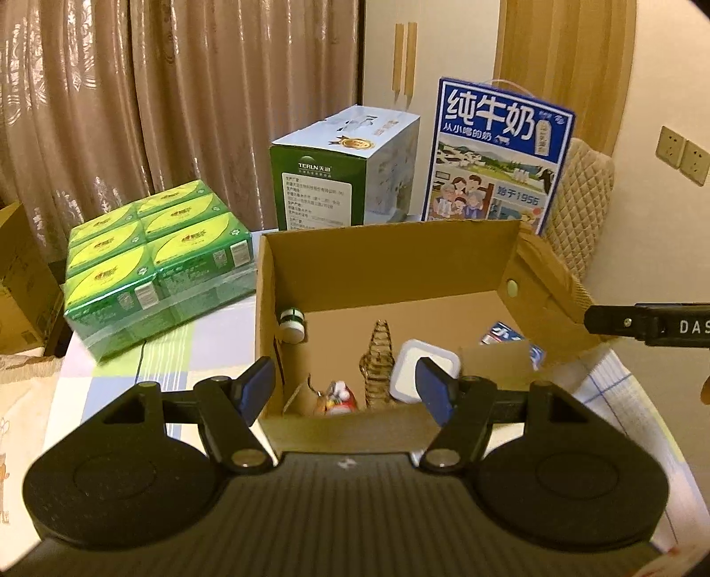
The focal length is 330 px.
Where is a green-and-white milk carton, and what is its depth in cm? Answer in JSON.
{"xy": [341, 168], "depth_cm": 34.9}
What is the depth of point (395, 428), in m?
0.23
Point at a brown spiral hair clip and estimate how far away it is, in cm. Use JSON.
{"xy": [376, 359], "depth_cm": 32.7}
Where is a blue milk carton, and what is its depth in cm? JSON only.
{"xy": [496, 150], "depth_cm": 46.3}
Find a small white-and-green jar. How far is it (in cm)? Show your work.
Location: (291, 320)
Edges: (289, 308), (295, 344)
Apparent span = √((295 − 289)² + (344 − 308)²) = 36 px
Physical span ≈ 4.4 cm
Distance = focal length × physical span / apparent span = 330 × 4.4 / 36 = 40.3 cm
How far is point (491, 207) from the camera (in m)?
0.53
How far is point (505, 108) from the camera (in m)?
0.41
